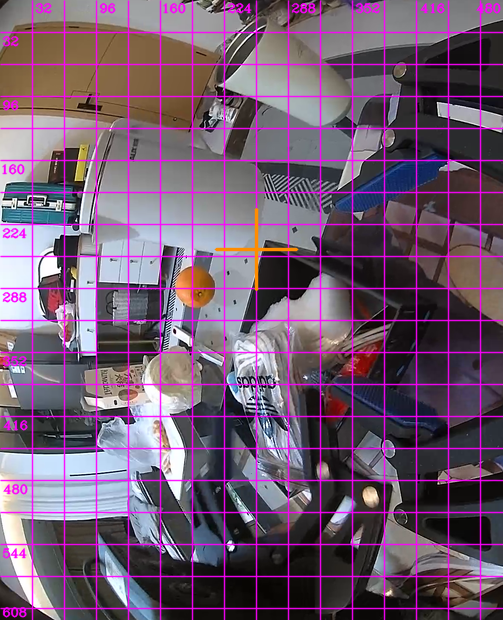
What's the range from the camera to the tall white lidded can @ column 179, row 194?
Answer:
Approx. 265 mm.
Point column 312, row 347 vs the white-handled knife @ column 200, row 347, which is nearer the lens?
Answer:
Point column 312, row 347.
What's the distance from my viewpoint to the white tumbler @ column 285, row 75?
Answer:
Approx. 152 mm.
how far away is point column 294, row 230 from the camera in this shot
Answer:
Approx. 277 mm.
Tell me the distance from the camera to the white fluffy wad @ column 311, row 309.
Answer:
Approx. 162 mm.
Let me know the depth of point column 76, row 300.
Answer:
Approx. 1615 mm.
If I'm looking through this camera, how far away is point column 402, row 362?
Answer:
Approx. 152 mm.
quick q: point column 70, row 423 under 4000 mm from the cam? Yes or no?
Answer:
Yes.
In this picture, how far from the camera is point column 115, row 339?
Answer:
Approx. 2166 mm.
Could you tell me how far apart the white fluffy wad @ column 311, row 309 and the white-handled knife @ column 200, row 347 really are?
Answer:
Approx. 339 mm.
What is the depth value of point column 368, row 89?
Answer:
Approx. 174 mm.
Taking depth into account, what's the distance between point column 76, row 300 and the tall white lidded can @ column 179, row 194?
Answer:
Approx. 1819 mm.
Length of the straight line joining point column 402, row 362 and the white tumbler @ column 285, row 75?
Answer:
Approx. 245 mm.
